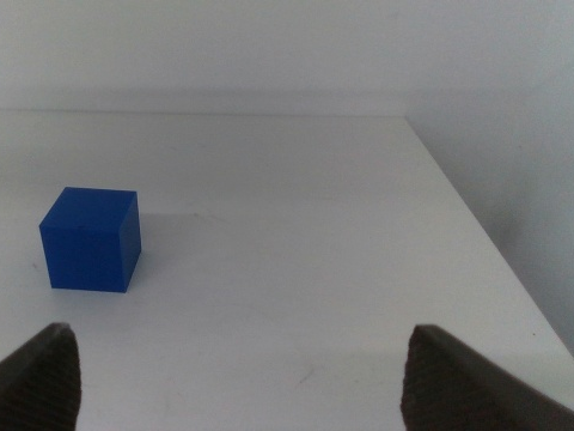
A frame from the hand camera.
How far should the end effector advance along its axis to be level with the blue cube seen at (90, 225)?
1. 7 cm
2. 37 cm
3. 12 cm
4. 21 cm
Answer:
4
On which side, left or right, of the fingers is the blue cube seen at (90, 225)?
1. right
2. left
Answer:
2
